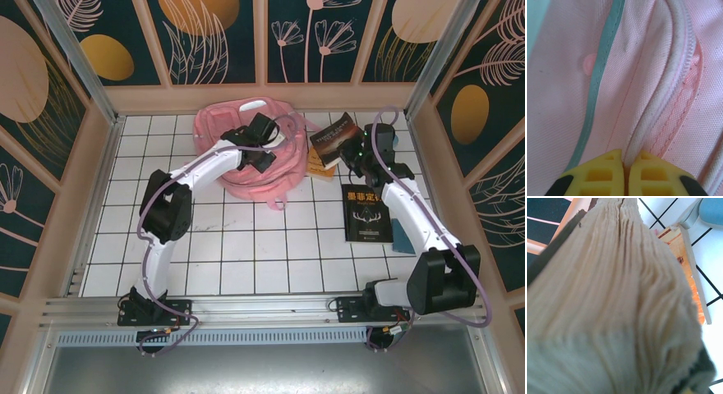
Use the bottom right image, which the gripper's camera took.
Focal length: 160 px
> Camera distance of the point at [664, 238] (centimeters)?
29.3cm
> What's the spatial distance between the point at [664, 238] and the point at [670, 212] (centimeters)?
7.1cm
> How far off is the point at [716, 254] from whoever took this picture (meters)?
0.259m
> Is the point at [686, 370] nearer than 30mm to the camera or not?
Nope
